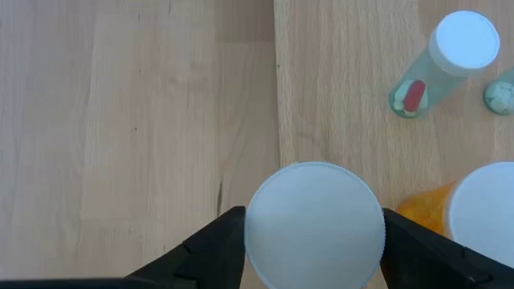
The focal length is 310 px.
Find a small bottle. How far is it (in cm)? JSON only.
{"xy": [462, 51], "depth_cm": 12.3}
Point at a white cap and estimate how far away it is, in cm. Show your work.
Pixel: (314, 214)
Edges: (245, 233), (384, 233)
Span in pixels = 384 − 245 = 139 px
Real span ≈ 4.4 cm
Depth = focal length × real span ÷ span in pixels = 310 × 4.4 ÷ 139 = 9.8 cm
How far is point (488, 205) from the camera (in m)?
0.106
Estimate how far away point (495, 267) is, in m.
0.066
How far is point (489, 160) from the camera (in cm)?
18.0
